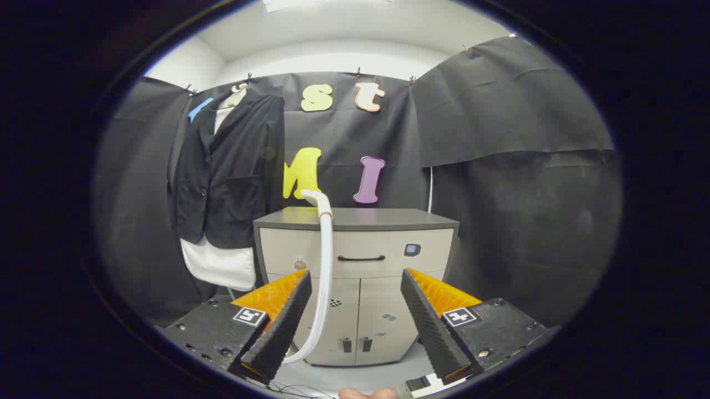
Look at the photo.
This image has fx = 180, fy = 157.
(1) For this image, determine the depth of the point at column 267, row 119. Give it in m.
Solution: 0.456 m
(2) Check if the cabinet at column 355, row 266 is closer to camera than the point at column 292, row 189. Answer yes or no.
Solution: yes
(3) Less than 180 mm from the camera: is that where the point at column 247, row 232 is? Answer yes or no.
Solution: no
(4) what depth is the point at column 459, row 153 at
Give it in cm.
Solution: 72.6 cm
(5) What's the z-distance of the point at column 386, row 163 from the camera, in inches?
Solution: 40.5 in
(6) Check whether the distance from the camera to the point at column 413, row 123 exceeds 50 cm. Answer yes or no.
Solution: yes
